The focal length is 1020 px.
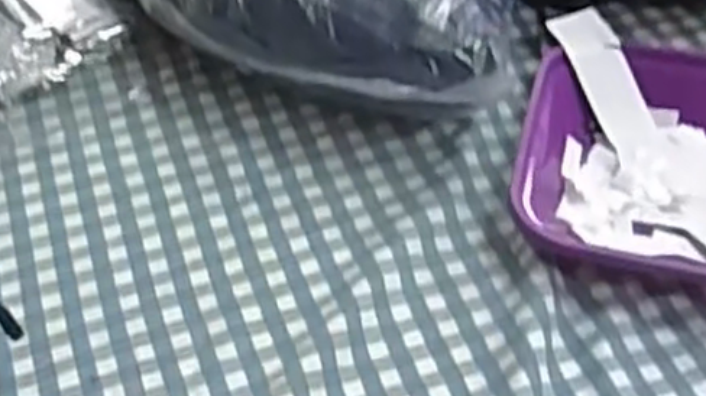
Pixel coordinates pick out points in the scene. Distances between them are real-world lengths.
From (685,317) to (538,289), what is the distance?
0.270ft

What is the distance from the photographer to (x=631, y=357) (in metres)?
0.53

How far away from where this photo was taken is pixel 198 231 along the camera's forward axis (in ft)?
1.98

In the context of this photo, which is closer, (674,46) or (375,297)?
(375,297)

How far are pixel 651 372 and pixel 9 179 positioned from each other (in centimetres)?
39.8

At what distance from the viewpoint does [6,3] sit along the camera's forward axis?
0.67 metres

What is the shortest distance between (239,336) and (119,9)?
10.89 inches

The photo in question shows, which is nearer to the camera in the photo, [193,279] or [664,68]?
[193,279]

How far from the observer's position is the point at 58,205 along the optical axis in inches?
24.52

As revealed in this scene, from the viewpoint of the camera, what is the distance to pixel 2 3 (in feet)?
2.19

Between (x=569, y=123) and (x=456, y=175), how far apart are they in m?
0.08

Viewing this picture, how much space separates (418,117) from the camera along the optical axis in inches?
25.87

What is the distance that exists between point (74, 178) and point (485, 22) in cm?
27.0

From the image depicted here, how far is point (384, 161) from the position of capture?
0.64m

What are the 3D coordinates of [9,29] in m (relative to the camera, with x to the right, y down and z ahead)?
(-0.219, -0.108, 0.658)

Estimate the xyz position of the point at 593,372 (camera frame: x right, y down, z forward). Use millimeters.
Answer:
(125, 90, 525)

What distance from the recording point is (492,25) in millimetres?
592

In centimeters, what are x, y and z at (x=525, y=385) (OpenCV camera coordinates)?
(8.7, 9.4, 50.9)

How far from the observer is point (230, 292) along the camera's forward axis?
571 mm

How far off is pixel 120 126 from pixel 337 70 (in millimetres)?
159
